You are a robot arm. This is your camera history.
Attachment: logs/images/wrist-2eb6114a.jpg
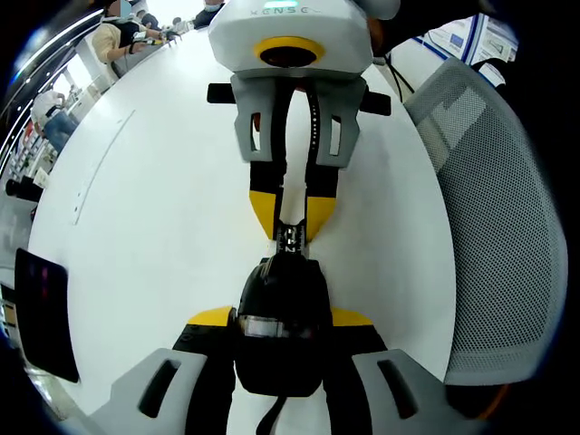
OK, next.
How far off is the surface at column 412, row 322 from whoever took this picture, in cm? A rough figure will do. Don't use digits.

Fourteen centimetres.

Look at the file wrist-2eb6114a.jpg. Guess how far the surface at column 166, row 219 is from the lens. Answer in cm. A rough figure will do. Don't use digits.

Nineteen centimetres.

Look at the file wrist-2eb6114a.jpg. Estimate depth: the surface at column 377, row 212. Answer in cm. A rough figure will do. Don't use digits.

Nineteen centimetres.

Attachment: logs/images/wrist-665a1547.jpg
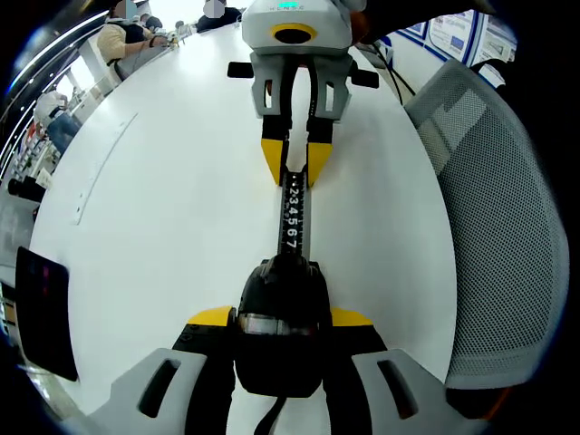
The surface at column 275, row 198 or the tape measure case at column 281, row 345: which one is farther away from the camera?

The surface at column 275, row 198.

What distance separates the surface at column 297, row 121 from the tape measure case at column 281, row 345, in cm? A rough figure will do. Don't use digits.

Twenty-six centimetres.

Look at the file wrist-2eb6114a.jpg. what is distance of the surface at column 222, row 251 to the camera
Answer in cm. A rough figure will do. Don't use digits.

Seventeen centimetres.

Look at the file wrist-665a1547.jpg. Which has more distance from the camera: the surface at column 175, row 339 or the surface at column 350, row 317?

The surface at column 175, row 339.

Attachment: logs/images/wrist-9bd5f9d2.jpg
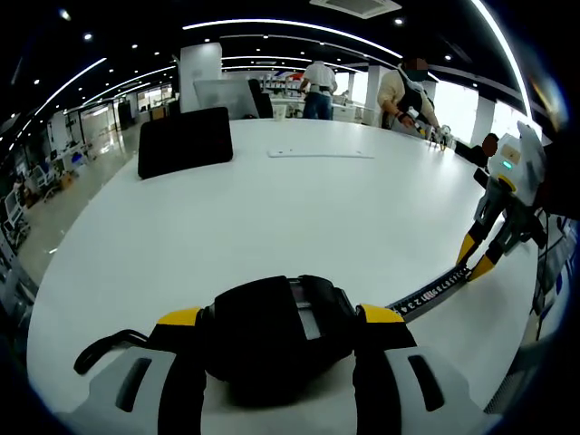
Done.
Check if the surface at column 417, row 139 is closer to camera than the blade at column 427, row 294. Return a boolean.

False

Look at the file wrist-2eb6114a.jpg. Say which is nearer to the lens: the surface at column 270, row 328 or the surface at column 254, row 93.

The surface at column 270, row 328.

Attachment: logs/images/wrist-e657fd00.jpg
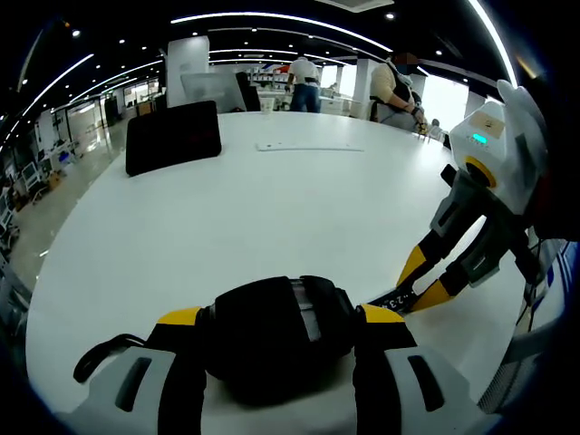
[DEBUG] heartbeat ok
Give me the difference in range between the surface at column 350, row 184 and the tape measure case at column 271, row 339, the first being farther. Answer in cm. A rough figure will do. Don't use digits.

Twenty-seven centimetres.

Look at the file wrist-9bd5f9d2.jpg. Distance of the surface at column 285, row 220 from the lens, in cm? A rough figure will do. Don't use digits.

Twenty-six centimetres.

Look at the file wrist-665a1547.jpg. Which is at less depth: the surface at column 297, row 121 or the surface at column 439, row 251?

The surface at column 439, row 251.

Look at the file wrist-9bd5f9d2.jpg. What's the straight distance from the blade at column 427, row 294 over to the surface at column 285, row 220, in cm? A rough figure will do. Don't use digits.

Twenty centimetres.

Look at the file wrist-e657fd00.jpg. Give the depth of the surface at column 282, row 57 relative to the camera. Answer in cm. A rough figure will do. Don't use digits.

Four hundred sixty-eight centimetres.

